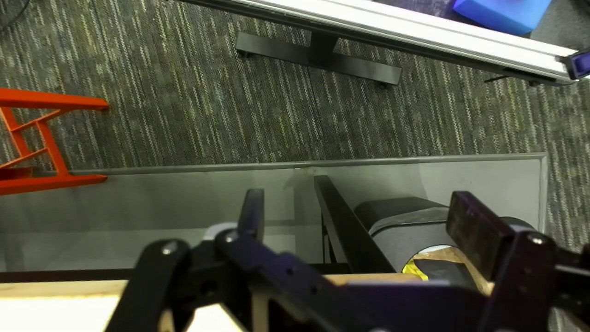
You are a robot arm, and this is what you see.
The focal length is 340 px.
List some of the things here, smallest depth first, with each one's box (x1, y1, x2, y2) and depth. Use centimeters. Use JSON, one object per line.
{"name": "orange step ladder", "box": [0, 89, 109, 196], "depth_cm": 97.0}
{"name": "black metal stand", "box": [236, 32, 401, 86], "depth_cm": 120.1}

